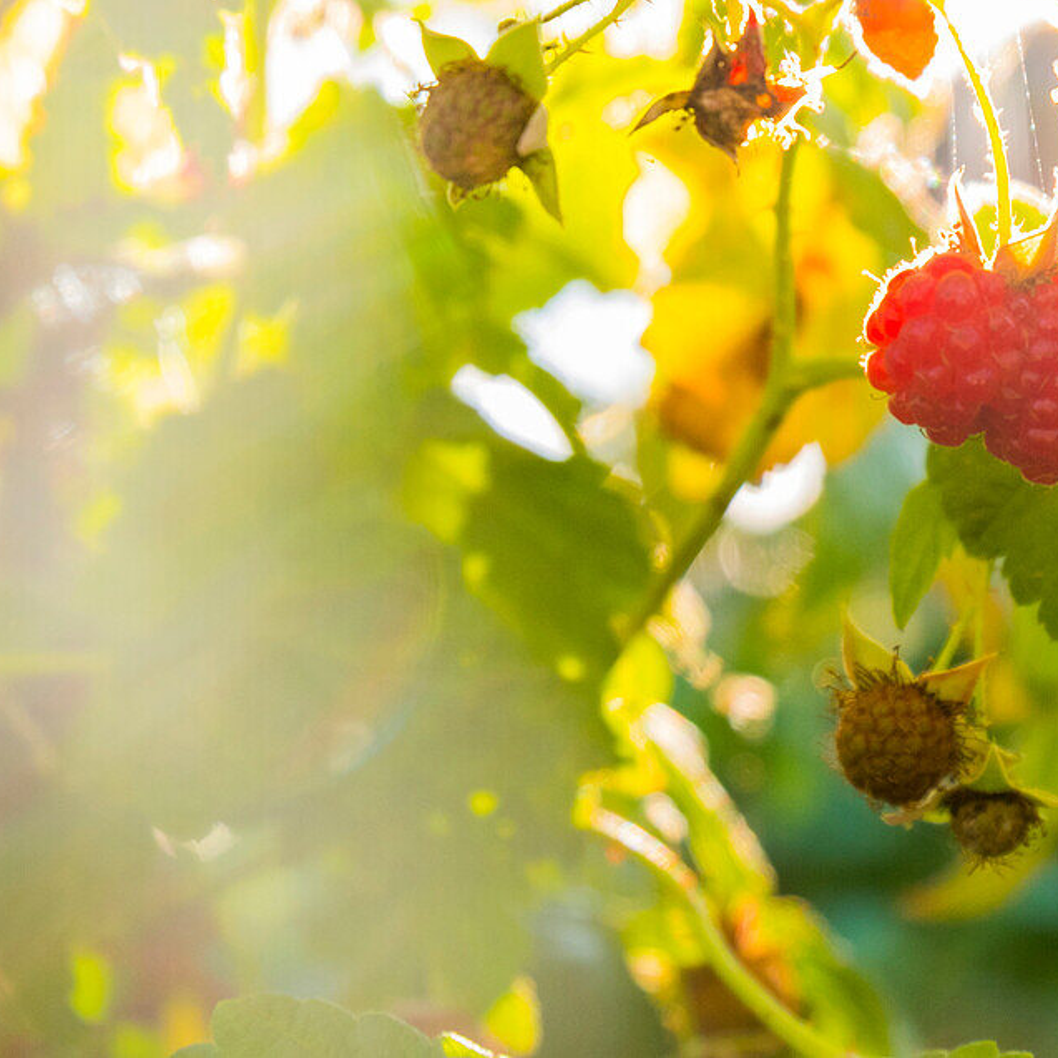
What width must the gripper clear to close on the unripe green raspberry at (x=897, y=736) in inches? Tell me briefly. 0.5 inches or so.
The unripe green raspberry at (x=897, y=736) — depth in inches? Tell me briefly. Looks like 9.7 inches.
